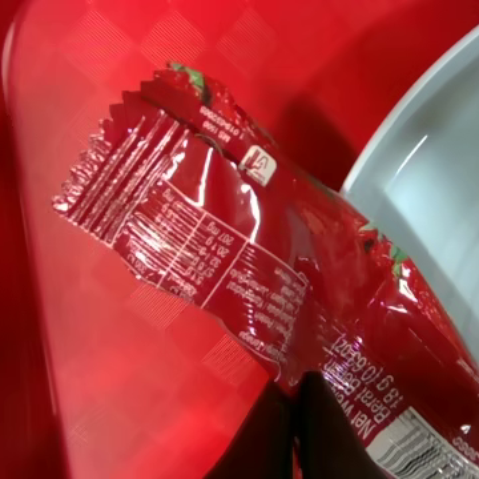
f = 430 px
I'm the arm. In my wrist camera, how far is the red wrapper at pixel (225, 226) above or below where I'm pointing in centimeters? Leave out the unit. Use signs: + is up.
Answer: 3.8
Determine if the red wrapper is positioned left of the end effector.
Answer: Yes
How far is the red wrapper from where the picture was taken in centimeters? Leave out the unit.
Answer: 8.2
